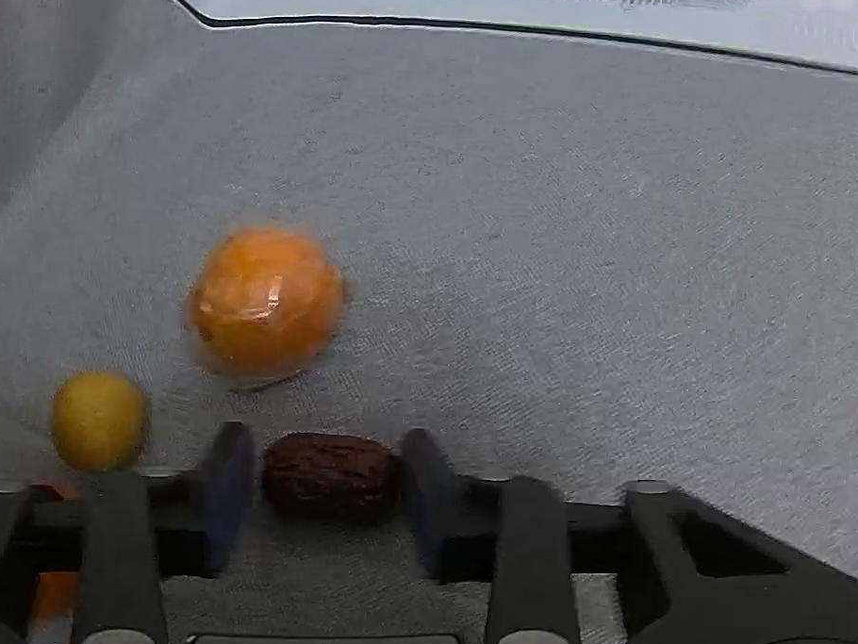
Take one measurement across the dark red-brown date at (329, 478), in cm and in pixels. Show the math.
True span ≈ 2.1 cm
Endpoints: (325, 522), (334, 434)
Span in the image = √((334 - 325)² + (522 - 434)²) = 88 px
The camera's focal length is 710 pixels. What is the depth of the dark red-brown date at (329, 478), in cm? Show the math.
Distance = focal length × true span / span in the image = 710 × 2.1 / 88 = 16.9 cm
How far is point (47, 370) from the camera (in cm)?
21.7
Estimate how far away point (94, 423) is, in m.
0.18
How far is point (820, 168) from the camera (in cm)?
18.5
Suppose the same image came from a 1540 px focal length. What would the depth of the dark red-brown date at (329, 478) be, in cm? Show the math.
Distance = focal length × true span / span in the image = 1540 × 2.1 / 88 = 36.8 cm
